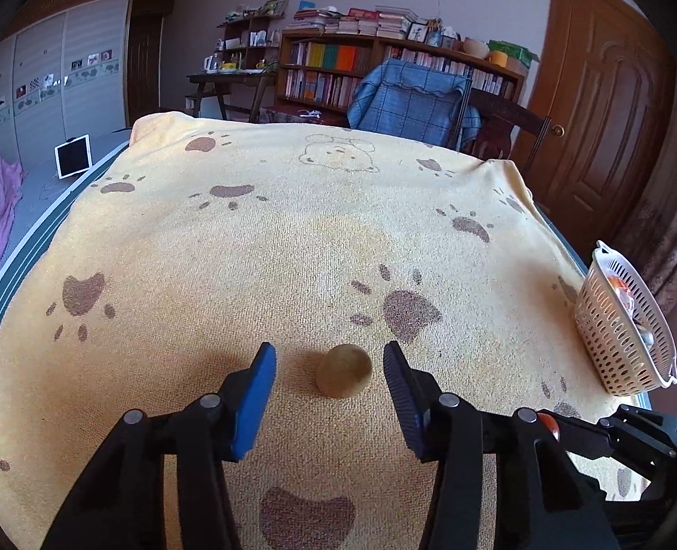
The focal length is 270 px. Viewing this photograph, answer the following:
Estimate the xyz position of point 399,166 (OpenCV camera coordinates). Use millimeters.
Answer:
(84, -148, 346)

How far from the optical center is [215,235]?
18.2 cm

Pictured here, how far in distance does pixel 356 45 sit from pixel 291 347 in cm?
182.7

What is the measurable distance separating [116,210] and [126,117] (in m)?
3.509

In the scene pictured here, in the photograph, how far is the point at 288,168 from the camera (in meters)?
0.281

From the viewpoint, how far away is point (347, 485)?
0.098 metres

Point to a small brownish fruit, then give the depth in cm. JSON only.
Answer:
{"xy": [344, 370], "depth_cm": 12.0}

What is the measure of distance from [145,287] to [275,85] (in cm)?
211.0

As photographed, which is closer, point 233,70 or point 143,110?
point 233,70

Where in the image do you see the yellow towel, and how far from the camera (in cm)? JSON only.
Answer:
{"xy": [288, 233], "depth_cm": 19.7}

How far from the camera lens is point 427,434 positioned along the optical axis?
66 millimetres

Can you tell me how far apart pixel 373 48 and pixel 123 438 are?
170.6cm

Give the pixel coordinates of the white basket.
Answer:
[617, 340]

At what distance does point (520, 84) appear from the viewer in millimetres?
813

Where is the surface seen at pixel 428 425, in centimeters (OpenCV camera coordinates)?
(2.7, 4.4, 6.9)

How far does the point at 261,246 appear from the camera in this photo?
7.26 inches

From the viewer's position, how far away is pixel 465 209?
0.948ft

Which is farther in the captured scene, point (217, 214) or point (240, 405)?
point (217, 214)

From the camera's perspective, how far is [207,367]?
125 millimetres

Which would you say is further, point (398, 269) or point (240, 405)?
point (398, 269)
